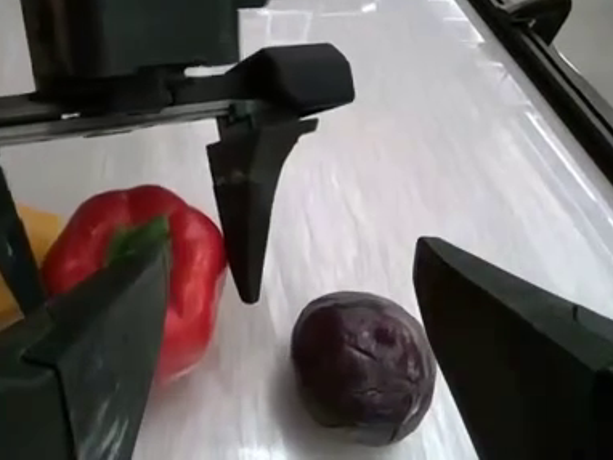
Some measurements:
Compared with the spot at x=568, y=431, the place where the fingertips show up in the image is higher.
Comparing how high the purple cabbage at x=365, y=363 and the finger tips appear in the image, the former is lower.
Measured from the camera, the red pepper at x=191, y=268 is 8 inches away.
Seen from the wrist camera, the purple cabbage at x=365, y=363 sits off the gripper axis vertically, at 3 inches down.
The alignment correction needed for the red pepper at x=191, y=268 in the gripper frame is 1 inch to the left and 2 inches down.
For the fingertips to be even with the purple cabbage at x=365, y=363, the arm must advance 3 inches.
